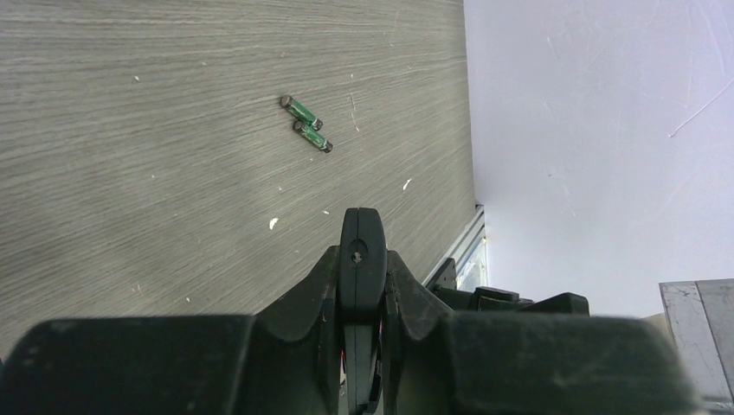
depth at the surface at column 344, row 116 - 36.1 centimetres
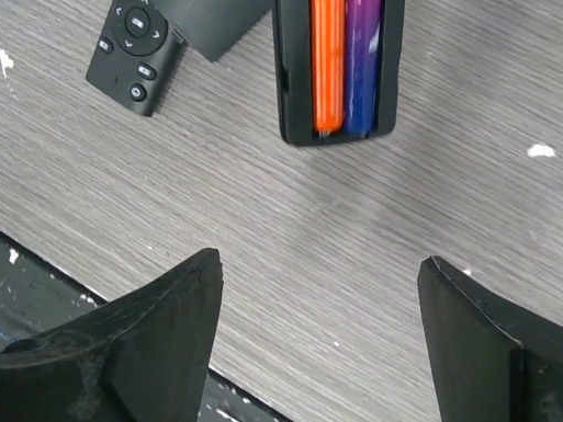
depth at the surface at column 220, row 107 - 23.8 centimetres
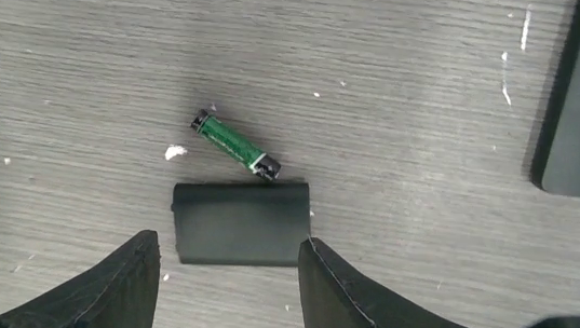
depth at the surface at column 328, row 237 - 21.7 centimetres
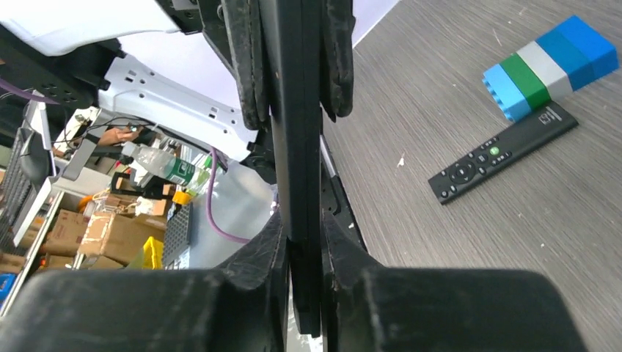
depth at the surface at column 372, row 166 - 48.3 centimetres
